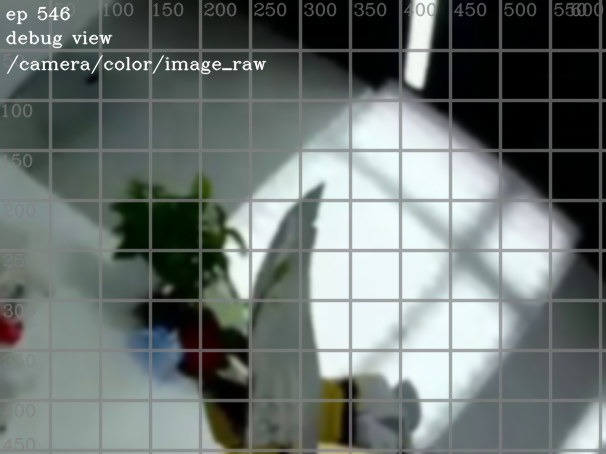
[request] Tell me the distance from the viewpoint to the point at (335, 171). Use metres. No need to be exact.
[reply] about 2.6 m
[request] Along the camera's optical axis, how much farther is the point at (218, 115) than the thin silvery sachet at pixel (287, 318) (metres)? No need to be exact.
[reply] about 2.6 m
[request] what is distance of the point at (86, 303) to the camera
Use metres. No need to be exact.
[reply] about 0.8 m
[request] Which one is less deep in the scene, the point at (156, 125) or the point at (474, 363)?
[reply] the point at (474, 363)
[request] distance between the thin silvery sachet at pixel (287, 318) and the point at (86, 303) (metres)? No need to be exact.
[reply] about 0.8 m
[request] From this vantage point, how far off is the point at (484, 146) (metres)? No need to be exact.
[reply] about 2.6 m
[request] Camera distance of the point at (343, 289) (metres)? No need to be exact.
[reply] about 2.4 m
